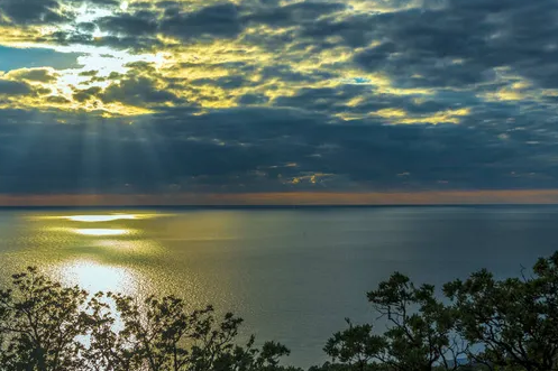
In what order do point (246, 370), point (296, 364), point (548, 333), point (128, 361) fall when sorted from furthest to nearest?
1. point (296, 364)
2. point (128, 361)
3. point (246, 370)
4. point (548, 333)

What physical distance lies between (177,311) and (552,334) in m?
25.4

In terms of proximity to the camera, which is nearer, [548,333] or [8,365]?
[548,333]

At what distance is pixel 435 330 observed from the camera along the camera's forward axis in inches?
892

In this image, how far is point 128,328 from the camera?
37.6 metres

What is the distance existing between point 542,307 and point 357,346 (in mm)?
7642

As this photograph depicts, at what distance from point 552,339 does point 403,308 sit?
621 cm

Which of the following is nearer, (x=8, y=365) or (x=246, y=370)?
(x=246, y=370)

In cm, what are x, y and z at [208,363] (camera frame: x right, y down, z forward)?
(-445, 1125, 3384)

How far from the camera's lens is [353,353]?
892 inches

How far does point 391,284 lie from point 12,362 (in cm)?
3012

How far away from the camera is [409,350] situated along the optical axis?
863 inches

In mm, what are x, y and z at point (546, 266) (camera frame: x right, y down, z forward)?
(10509, 3180, 20957)

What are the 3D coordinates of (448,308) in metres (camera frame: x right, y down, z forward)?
(7.30, 5.31, 22.98)

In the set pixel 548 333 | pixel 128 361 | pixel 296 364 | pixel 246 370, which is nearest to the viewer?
pixel 548 333

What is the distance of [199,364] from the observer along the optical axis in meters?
33.7

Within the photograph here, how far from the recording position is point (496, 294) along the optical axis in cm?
2255

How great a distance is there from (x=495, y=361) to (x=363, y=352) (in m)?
6.59

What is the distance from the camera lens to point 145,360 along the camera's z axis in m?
53.6

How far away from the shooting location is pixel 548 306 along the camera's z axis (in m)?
22.0

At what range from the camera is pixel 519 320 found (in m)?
21.7

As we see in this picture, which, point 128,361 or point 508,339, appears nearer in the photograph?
point 508,339

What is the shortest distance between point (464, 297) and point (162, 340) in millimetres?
21551
